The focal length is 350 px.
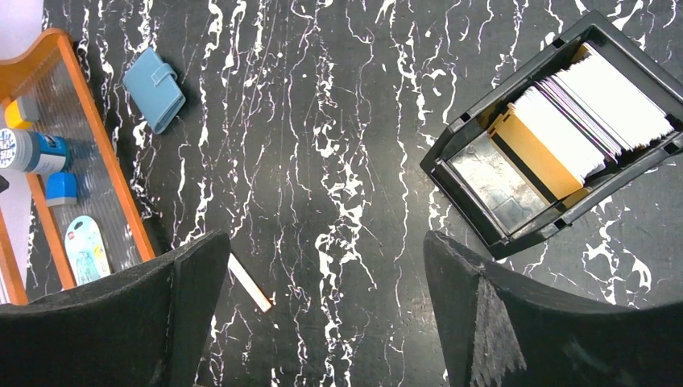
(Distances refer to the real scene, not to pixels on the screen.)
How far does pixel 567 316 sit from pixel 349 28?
431 millimetres

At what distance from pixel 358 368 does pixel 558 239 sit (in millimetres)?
253

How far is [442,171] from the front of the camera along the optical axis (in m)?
0.337

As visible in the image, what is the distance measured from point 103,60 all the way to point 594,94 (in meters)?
0.683

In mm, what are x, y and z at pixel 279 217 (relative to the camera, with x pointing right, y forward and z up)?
(-80, 442, -25)

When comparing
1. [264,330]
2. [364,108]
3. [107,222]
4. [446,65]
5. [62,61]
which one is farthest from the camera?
[62,61]

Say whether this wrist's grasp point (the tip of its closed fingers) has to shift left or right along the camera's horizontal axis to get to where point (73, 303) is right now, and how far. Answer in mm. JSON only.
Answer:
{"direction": "left", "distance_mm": 47}

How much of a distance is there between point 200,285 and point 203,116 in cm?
42.8

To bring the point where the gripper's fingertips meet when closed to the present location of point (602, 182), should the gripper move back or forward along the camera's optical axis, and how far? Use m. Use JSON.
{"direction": "forward", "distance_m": 0.115}

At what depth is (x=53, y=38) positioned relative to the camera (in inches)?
23.06

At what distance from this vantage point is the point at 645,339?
4.6 cm

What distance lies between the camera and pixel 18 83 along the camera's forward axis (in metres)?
0.612

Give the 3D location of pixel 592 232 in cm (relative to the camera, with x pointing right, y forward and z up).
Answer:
(23.6, 32.6, -3.3)

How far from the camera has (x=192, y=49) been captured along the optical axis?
0.506 m

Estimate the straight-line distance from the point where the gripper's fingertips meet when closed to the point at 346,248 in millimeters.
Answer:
264

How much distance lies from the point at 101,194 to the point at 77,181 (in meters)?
0.061

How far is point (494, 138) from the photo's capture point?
0.352m

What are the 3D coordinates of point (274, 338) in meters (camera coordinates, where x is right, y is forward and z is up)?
(-0.085, 0.436, -0.177)

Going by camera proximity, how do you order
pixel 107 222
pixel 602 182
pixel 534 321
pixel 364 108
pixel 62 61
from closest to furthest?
pixel 534 321
pixel 602 182
pixel 364 108
pixel 107 222
pixel 62 61

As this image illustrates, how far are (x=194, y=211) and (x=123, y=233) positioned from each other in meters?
0.121

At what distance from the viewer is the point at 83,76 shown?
0.570 meters

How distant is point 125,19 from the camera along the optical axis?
22.01 inches

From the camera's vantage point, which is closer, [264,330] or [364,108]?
[364,108]

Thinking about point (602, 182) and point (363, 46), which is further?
point (363, 46)

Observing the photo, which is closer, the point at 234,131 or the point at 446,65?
the point at 446,65

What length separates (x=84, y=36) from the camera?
591 mm

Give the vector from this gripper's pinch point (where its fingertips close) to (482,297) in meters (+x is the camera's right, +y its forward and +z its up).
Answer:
(0.044, -0.061, -0.008)
